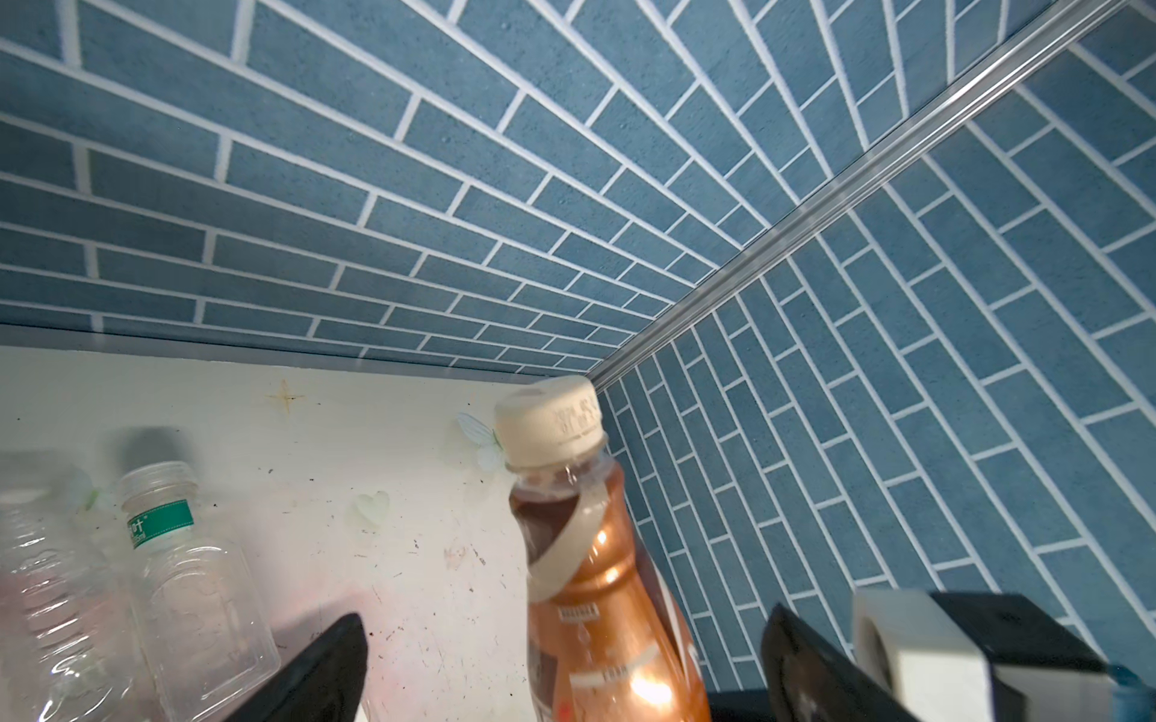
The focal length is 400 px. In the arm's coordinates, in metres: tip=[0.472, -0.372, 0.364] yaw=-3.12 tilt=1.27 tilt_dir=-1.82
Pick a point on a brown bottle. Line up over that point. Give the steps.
Brown bottle: pixel (632, 678)
Spot straight below the gripper: (246, 720)
Error right in the image ≈ 0.038 m
Error up in the image ≈ -0.005 m (measured parallel to the ground, though from here the point appears above the landing spot)
Image right, in the arm's axes = (cos(yaw), sin(yaw)) = (cos(-3.12), sin(-3.12)) = (-1.000, -0.022)
Image up, in the arm's axes = (-sin(yaw), cos(yaw)) = (0.022, -1.000)
Move = error right × image right + error up × image up = 0.038 × (-1.000, -0.022) + (-0.005) × (0.022, -1.000) = (-0.038, 0.004) m
Goal = tip + move = (0.472, -0.372) + (-0.038, 0.004) = (0.434, -0.368) m
Distance to move = √((-0.038)² + 0.004²) = 0.038 m
Already lined up (within 0.02 m)? 0.038 ≥ 0.02, so no
